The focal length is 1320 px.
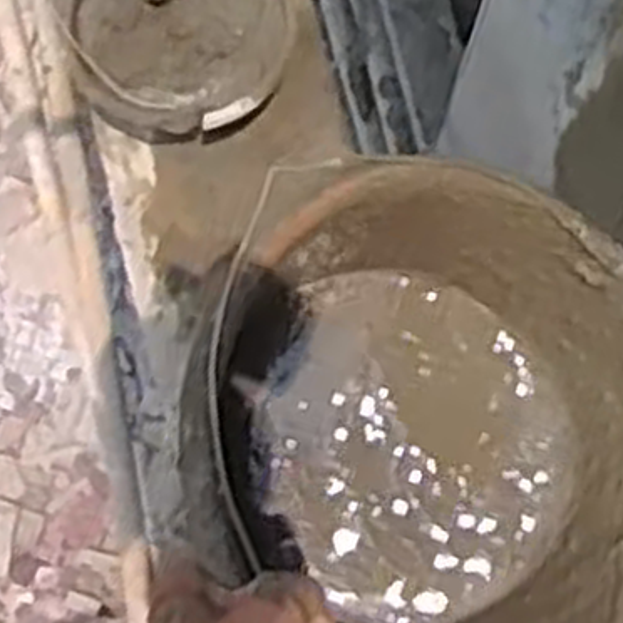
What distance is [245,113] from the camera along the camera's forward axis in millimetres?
1431

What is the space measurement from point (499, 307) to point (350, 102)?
176.4cm

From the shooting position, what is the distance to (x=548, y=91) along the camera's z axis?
1.574 metres

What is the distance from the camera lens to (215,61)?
1457 millimetres

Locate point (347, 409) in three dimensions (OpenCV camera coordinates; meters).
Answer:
(0.019, 0.051, 0.700)

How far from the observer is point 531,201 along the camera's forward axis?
2.039 ft

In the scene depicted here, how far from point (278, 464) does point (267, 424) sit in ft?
0.070

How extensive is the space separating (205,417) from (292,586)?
75 millimetres

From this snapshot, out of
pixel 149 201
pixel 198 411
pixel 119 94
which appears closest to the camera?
pixel 198 411

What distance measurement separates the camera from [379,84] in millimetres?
2404

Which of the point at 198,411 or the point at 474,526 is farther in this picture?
the point at 474,526

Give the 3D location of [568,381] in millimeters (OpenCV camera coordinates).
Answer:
(134, 36, 690)

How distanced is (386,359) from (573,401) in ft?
0.327

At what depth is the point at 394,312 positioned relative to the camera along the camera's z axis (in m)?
0.703

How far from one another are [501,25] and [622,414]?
3.690 ft

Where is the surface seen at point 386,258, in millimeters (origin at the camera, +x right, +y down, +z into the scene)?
(40, -28, 699)

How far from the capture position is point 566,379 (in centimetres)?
69.1

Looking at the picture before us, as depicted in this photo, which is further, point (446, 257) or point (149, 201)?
point (149, 201)

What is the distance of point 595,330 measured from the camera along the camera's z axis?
2.186 feet

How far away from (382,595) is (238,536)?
0.170 meters

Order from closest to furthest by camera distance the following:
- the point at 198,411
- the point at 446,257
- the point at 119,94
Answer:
the point at 198,411, the point at 446,257, the point at 119,94

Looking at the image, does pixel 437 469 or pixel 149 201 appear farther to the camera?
pixel 149 201

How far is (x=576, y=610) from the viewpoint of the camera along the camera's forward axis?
25.43 inches
